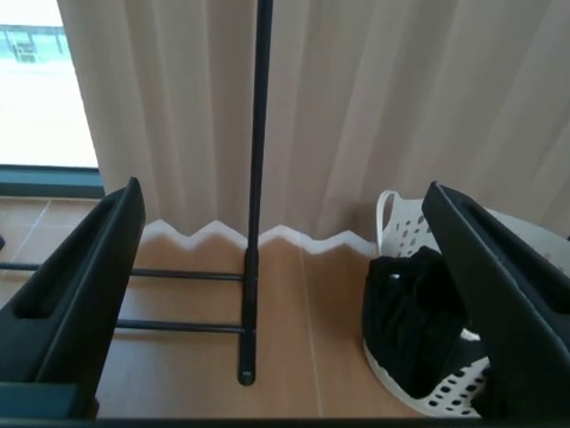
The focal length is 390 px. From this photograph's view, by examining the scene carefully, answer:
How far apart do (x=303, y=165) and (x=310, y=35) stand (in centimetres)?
34.4

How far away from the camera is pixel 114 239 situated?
14.9 cm

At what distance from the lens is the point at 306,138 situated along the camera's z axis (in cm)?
108.1

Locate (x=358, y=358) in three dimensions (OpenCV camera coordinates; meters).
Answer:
(0.167, 0.334, 0.906)

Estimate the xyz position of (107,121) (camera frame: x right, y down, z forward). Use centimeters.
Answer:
(-45.5, -23.6, 95.4)

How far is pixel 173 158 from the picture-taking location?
3.342ft

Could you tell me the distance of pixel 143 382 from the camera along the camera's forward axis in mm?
798

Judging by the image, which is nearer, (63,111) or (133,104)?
(133,104)

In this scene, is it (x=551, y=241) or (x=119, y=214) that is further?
(x=551, y=241)

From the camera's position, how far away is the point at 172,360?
2.808ft

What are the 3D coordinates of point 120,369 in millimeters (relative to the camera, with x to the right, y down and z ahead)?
(-363, 343, 823)

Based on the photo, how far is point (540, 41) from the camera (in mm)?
1002

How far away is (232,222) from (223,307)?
259mm

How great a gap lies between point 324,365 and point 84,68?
892mm

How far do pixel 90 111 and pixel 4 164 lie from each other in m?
0.603

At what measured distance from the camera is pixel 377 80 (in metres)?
1.027

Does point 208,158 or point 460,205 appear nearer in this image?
point 460,205

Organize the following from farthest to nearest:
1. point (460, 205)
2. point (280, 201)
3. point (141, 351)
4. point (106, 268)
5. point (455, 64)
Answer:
1. point (280, 201)
2. point (455, 64)
3. point (141, 351)
4. point (460, 205)
5. point (106, 268)

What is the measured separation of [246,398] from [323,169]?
61.9 cm

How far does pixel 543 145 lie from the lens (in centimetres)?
115.6

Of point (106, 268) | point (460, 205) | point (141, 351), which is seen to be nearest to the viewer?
point (106, 268)

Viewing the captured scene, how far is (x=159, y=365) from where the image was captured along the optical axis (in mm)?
842

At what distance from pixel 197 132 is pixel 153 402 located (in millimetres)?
666
